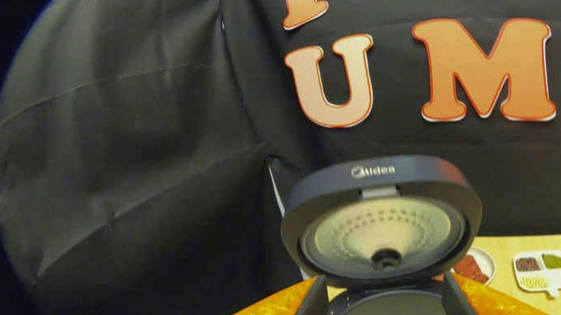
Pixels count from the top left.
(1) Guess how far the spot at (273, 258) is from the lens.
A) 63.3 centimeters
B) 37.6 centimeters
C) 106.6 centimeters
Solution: C)
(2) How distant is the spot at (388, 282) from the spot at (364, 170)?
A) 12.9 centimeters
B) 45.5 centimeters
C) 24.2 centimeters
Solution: C)
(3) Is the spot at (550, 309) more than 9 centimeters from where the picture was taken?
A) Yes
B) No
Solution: A)
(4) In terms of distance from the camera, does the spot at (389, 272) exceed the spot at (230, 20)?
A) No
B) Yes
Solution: A)
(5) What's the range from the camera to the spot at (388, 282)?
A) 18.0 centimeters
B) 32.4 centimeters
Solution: B)
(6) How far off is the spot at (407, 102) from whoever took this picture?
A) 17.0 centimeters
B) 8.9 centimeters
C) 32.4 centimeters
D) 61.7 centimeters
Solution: D)
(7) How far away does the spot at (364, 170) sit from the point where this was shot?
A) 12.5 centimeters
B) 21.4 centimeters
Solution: B)
